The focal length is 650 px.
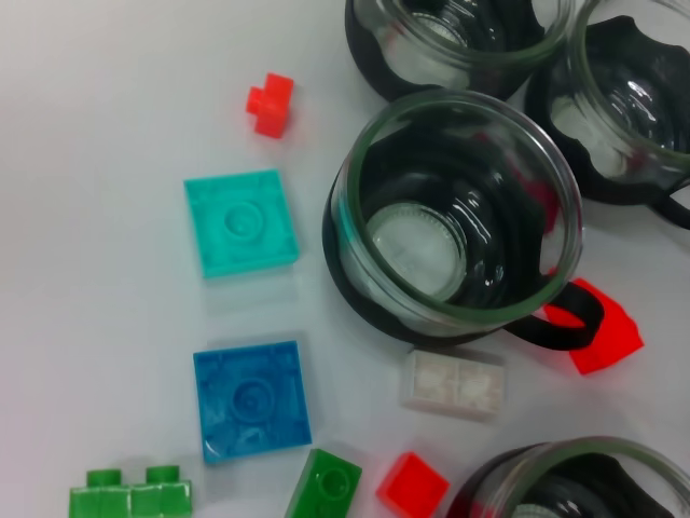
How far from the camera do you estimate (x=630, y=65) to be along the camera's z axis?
265 mm

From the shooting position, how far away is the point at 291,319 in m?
0.22

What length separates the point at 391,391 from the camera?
0.22 meters

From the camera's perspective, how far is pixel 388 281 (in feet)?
0.59

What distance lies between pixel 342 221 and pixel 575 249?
7.1 cm

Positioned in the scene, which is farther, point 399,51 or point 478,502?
point 399,51

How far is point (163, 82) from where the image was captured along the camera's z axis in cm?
23.5

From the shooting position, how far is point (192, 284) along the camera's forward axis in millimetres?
214

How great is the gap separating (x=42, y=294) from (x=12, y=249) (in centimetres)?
1.7

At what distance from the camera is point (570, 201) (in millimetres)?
205

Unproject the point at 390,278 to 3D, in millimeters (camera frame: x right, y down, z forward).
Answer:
(11, 5, 181)

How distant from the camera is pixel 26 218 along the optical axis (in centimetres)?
20.8

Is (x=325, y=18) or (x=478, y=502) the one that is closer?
(x=478, y=502)

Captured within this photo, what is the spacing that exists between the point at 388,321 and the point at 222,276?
5.8 centimetres

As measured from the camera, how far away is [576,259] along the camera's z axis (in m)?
0.20

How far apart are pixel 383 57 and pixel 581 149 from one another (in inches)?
3.03

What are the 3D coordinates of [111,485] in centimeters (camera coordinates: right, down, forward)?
(-6.7, 6.2, 18.3)

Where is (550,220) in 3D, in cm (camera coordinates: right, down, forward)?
(6.4, -1.3, 21.0)

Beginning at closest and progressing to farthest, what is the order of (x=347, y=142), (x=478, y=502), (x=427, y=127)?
1. (x=478, y=502)
2. (x=427, y=127)
3. (x=347, y=142)

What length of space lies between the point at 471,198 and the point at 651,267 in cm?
8.4

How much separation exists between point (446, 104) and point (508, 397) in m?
0.10

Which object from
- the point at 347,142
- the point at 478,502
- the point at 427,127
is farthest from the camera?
the point at 347,142

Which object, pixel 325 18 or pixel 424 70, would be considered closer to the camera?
pixel 424 70
